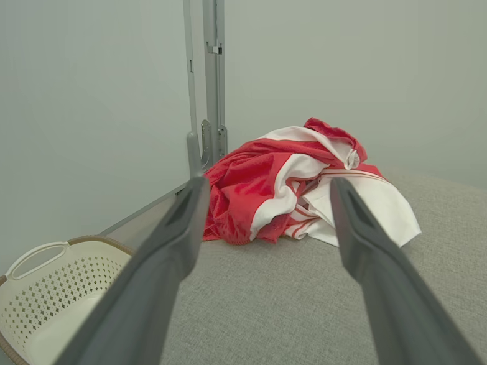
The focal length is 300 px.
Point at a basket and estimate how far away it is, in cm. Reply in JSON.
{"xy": [43, 292], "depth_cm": 61.0}
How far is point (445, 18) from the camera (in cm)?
64.1
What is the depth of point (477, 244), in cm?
33.3
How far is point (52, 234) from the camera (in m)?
0.641
